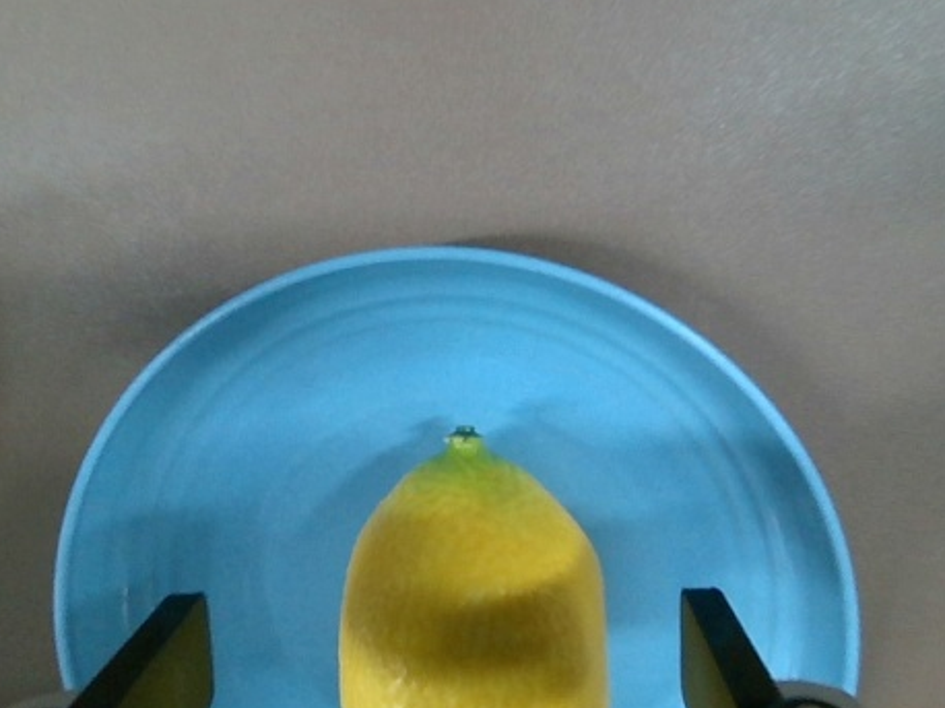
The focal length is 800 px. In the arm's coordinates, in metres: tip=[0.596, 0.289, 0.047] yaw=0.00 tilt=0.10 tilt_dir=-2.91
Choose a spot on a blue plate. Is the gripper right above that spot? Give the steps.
Blue plate: at (232, 481)
Spot straight below the gripper: (447, 601)
Offset right in the picture ≈ -0.064 m
Offset up in the picture ≈ 0.009 m
Picture right, in the arm's axes = (cos(yaw), sin(yaw)) = (cos(0.00), sin(0.00)) = (1.000, 0.000)
Picture up, in the arm's axes = (-sin(yaw), cos(yaw)) = (0.000, 1.000)
Move = offset right · picture right + offset up · picture up = -0.064 · (1.000, 0.000) + 0.009 · (0.000, 1.000) = (-0.064, 0.009) m
Target = tip + move = (0.596, 0.289) + (-0.064, 0.009) = (0.532, 0.298) m
Length of the move = √((-0.064)² + 0.009²) = 0.065 m
Lined up (within 0.02 m)? 0.065 ≥ 0.02, so no
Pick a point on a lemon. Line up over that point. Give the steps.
Lemon: at (475, 684)
Spot straight below the gripper: (447, 601)
Offset right in the picture ≈ 0.006 m
Offset up in the picture ≈ -0.014 m
Picture right, in the arm's axes = (cos(yaw), sin(yaw)) = (cos(0.00), sin(0.00)) = (1.000, 0.000)
Picture up, in the arm's axes = (-sin(yaw), cos(yaw)) = (0.000, 1.000)
Move = offset right · picture right + offset up · picture up = 0.006 · (1.000, 0.000) + (-0.014) · (0.000, 1.000) = (0.006, -0.014) m
Target = tip + move = (0.596, 0.289) + (0.006, -0.014) = (0.602, 0.275) m
Length of the move = √(0.006² + (-0.014)²) = 0.015 m
Lined up before the move (within 0.02 m)? 0.015 < 0.02, so yes
